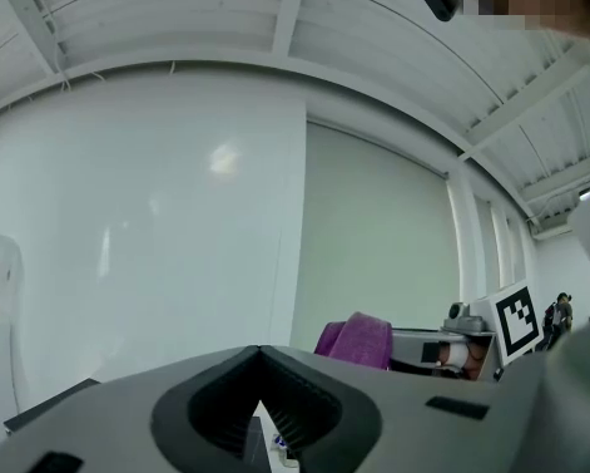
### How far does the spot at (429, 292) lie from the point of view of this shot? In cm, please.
The camera is 130.7 centimeters from the spot at (429, 292).

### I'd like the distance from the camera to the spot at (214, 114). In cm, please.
I'd estimate 96.6 centimeters.

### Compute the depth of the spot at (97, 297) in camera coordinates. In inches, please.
Close to 21.0 inches.

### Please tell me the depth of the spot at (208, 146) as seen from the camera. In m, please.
I'd estimate 0.894 meters.

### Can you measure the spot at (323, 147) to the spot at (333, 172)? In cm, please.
Roughly 21.4 centimeters.

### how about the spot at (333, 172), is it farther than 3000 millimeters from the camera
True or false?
false

